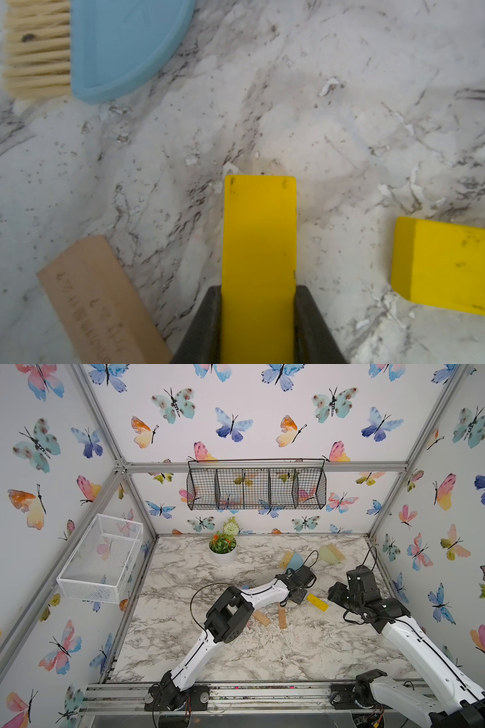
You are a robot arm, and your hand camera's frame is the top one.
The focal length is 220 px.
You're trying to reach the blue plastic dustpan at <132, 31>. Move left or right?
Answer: Going by the photo, left.
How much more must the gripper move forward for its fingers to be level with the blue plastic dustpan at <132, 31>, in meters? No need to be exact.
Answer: Something like 0.07 meters.
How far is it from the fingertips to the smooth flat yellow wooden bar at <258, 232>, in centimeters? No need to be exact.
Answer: Distance is 3 centimeters.
